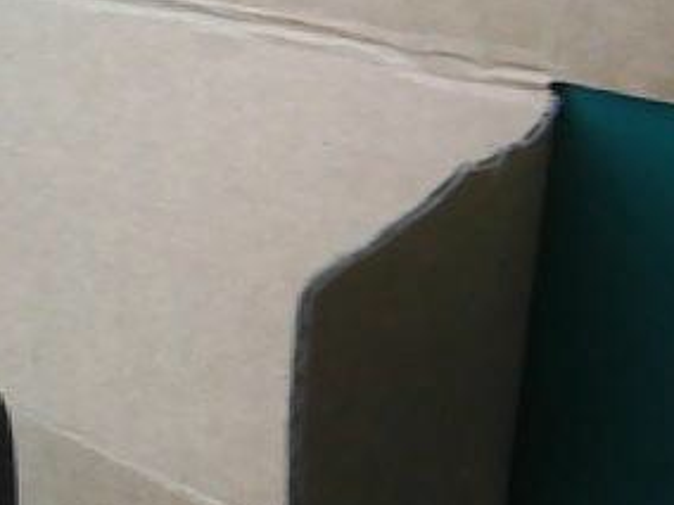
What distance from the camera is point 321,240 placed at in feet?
0.712

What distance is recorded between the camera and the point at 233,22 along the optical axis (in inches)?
8.36

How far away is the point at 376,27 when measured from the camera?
0.631ft

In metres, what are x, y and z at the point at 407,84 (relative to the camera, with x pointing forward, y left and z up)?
(0.193, -0.012, 0.028)

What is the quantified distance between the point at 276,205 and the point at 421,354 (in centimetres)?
8.9

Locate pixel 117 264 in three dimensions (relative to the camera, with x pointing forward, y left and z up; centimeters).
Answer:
(25.8, 4.8, -0.2)

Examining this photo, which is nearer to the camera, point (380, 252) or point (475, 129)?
point (380, 252)

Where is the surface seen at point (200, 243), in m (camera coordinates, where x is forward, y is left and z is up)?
(0.238, 0.028, 0.002)

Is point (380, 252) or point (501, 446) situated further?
point (501, 446)

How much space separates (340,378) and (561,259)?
7.8 cm

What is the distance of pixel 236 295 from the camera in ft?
0.778

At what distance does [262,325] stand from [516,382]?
2.30 inches

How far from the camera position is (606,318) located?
0.186 metres

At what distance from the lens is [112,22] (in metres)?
0.232

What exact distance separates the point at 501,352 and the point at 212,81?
0.078m

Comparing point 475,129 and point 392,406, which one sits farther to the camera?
point 475,129

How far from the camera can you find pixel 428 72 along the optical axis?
0.189m

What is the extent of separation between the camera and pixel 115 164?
0.247m

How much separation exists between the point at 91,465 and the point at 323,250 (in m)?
0.107

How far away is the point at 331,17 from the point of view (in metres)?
0.197

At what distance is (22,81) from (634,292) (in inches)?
5.68
